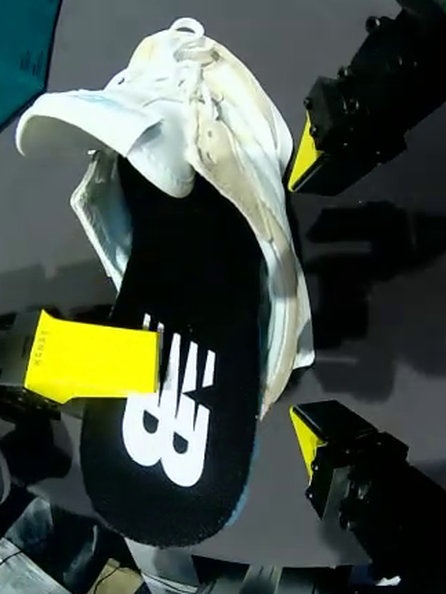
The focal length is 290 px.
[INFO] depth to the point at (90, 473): 3 inches.
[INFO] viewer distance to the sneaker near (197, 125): 4 inches.
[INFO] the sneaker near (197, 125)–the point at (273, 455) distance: 9 inches.
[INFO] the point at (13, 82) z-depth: 9 inches.
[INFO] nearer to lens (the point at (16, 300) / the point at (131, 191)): The point at (131, 191).
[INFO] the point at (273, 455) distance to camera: 8 inches.
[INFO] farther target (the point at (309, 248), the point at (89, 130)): The point at (309, 248).
